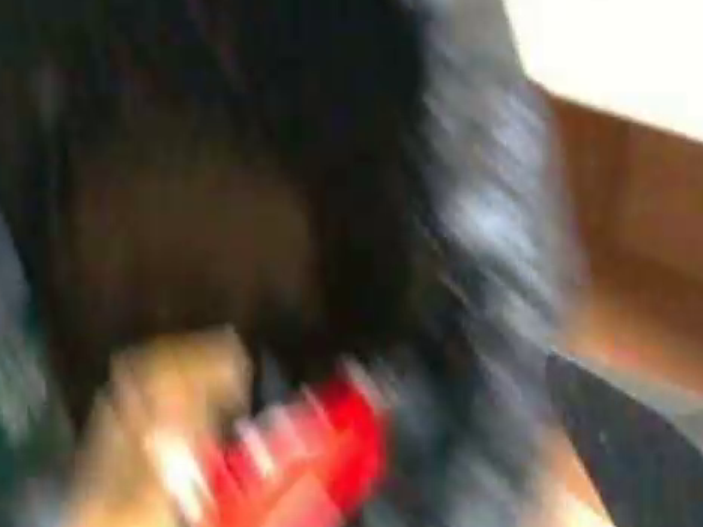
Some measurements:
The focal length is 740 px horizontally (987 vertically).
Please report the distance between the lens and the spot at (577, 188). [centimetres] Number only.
93.5

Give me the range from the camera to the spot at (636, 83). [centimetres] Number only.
59.3

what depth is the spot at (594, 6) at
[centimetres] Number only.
61.1

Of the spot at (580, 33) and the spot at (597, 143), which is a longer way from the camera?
spot at (597, 143)

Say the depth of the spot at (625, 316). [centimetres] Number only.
84.9

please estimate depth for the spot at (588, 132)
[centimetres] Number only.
90.6

